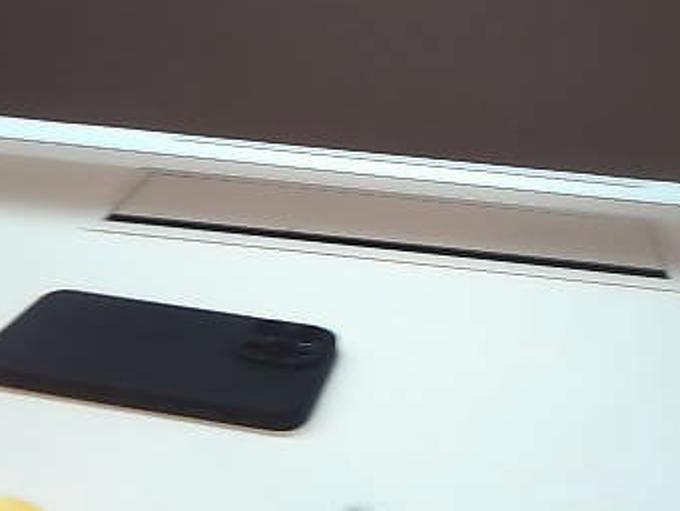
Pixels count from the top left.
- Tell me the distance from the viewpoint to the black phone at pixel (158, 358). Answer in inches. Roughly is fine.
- ~18 in.
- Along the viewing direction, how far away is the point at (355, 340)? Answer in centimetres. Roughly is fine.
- ~49 cm.
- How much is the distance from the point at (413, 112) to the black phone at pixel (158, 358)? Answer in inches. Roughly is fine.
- ~12 in.
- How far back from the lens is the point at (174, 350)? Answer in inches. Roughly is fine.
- ~18 in.
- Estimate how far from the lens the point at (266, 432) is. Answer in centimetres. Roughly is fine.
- ~42 cm.
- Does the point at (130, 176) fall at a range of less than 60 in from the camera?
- Yes.
